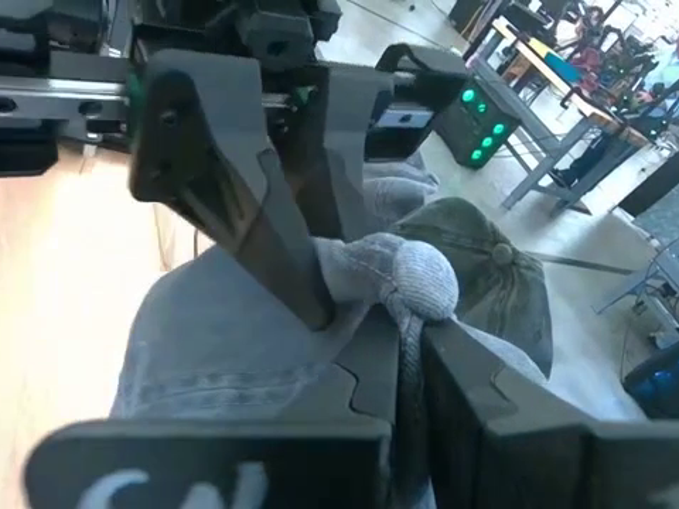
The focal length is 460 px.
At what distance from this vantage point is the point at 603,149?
3.406 m

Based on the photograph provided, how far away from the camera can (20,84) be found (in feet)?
0.433

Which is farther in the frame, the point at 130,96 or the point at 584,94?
the point at 584,94

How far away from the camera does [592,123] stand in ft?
9.774

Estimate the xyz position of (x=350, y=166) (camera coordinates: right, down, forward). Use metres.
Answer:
(0.004, -0.031, 0.163)

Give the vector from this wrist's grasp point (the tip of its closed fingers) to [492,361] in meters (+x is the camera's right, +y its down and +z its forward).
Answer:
(0.012, -0.001, -0.034)

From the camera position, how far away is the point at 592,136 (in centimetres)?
338.0

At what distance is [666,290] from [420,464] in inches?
141.83

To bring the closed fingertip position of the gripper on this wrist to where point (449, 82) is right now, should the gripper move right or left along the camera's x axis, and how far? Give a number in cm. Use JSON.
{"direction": "right", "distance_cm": 3.5}

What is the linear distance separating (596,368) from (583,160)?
1762 millimetres

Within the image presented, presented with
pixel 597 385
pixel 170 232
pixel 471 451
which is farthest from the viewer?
pixel 597 385

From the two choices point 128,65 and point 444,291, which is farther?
point 128,65

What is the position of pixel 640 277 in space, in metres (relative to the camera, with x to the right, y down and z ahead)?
(1.945, 0.151, 2.903)

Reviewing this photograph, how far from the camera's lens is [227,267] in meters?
0.151

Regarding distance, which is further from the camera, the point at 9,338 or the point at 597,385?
the point at 597,385

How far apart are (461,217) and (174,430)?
344 millimetres

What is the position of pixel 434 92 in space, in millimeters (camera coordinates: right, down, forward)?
(43, -73, 206)

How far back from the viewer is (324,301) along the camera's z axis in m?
0.127

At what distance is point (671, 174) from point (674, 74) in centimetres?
130.0

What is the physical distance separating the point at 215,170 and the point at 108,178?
15.06 inches

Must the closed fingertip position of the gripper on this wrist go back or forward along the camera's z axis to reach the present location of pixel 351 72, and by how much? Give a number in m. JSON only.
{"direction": "forward", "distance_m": 0.059}

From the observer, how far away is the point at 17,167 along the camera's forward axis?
150mm

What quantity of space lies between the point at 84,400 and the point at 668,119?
4281 mm

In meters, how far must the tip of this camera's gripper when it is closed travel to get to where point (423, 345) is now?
0.023

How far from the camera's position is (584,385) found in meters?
2.344

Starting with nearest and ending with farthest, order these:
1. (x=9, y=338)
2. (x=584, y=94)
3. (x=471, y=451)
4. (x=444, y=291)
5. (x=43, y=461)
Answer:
(x=43, y=461) < (x=471, y=451) < (x=444, y=291) < (x=9, y=338) < (x=584, y=94)

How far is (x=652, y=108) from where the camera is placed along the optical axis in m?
3.295
